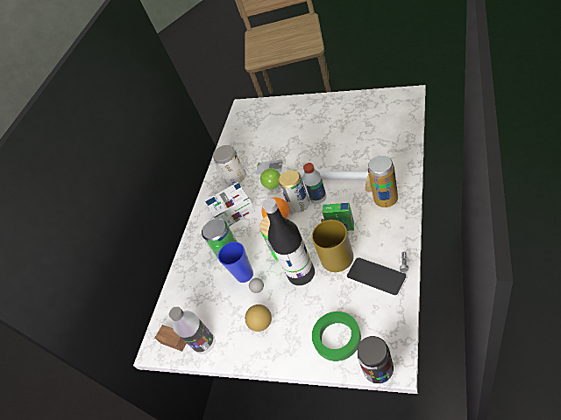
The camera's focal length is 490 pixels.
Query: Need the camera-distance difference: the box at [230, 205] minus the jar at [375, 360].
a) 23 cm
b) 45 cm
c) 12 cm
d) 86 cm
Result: b)
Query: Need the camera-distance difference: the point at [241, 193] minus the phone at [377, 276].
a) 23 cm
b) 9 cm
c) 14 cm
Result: a)
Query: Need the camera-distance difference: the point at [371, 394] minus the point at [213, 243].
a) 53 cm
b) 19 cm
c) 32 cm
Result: a)
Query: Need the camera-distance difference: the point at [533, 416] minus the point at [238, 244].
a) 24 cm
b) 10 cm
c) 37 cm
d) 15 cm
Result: c)
